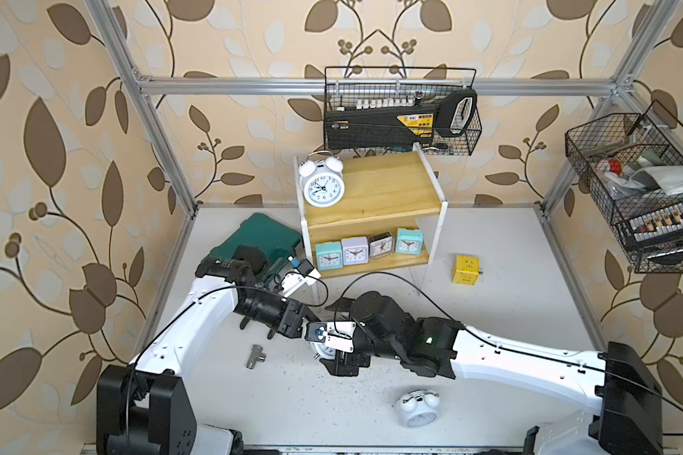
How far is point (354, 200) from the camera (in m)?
0.77
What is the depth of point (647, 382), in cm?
45.5
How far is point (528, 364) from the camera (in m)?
0.48
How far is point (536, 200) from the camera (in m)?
1.25
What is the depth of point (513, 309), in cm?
99.0
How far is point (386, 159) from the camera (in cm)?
88.0
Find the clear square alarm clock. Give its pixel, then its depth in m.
(380, 246), 0.875 m
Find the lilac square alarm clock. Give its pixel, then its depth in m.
(355, 250), 0.861 m
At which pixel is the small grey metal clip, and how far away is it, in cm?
(256, 354), 89.9 cm
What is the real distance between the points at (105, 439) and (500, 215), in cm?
117.5
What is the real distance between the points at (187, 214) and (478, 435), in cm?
106.8
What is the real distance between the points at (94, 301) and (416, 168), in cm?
76.8
